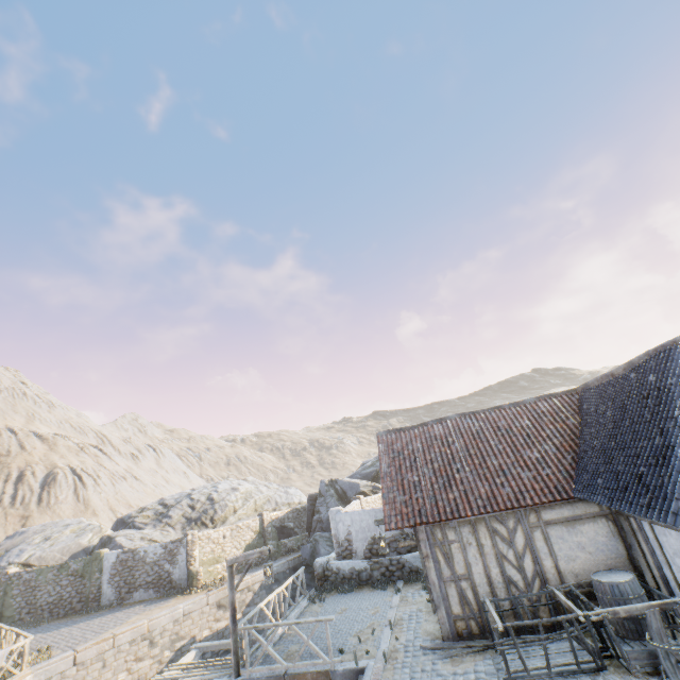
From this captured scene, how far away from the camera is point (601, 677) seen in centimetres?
684

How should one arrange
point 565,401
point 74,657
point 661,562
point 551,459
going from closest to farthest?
point 661,562 < point 551,459 < point 565,401 < point 74,657

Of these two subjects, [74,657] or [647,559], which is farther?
[74,657]

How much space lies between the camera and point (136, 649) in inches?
620

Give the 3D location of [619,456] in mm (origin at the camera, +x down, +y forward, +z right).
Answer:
(2719, 7945, 6542)

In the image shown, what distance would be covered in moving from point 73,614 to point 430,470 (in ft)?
82.5

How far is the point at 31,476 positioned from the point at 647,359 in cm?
6848

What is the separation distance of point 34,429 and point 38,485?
2081 cm

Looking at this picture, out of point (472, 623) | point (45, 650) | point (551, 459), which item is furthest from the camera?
point (45, 650)

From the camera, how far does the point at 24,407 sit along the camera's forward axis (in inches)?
2803

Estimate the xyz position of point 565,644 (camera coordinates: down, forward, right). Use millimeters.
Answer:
(7128, 7961, 5287)

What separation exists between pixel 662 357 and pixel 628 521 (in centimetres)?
426

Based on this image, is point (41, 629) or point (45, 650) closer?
point (45, 650)

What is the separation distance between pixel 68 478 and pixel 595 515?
211 feet

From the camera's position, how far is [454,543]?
9.84 m

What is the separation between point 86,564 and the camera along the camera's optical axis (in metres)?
22.1

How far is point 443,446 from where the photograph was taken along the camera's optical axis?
12422 mm

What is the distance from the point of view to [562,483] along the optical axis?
384 inches

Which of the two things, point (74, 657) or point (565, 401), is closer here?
point (565, 401)

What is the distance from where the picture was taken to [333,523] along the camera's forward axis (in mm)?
17141

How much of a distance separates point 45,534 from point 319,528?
73.9 ft

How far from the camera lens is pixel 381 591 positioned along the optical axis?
1417 centimetres

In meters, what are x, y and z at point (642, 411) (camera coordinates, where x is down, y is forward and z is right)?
(1.64, 7.79, 6.93)
